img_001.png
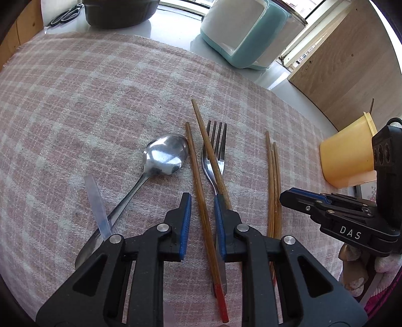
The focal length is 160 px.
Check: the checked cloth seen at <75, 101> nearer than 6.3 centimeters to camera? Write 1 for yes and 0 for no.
0
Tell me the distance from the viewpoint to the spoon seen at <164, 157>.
12.8 centimeters
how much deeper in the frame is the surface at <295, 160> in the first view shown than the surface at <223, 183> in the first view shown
7.3 centimeters
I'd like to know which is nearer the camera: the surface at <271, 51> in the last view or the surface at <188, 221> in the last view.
the surface at <188, 221> in the last view
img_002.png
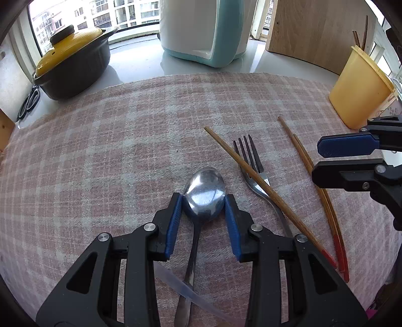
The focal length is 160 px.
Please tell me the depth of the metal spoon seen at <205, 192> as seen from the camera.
12.0 centimeters
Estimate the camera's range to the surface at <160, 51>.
24.5 centimeters
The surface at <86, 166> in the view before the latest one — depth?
10.6 centimeters
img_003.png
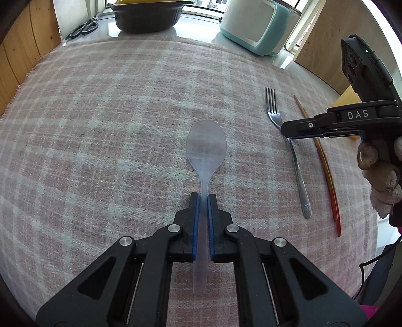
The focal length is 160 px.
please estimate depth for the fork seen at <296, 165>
16.4 centimeters
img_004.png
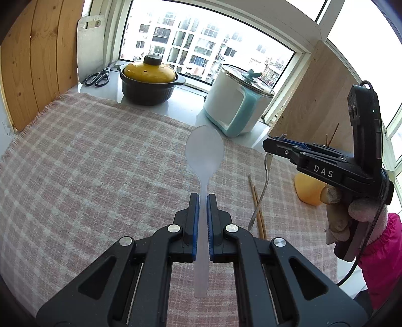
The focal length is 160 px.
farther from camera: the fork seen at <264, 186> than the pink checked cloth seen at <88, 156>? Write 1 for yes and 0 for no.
1
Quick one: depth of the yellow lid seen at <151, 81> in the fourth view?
32.1 centimeters
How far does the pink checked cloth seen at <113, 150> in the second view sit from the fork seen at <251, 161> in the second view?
13.9 centimeters
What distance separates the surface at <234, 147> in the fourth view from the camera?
38.8 centimeters
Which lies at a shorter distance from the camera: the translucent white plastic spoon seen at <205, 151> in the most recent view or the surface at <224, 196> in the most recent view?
the translucent white plastic spoon seen at <205, 151> in the most recent view
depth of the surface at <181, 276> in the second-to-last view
9.8 centimeters
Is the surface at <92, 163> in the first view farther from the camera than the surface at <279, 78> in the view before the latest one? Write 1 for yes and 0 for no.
0
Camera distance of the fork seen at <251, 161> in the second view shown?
14.3 centimeters
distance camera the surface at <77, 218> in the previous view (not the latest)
9.4 centimeters
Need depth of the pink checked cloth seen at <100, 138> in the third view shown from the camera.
12.7 centimeters
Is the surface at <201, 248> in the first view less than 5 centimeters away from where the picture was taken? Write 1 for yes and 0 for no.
0
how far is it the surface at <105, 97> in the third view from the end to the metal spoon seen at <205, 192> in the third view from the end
18.6 centimeters
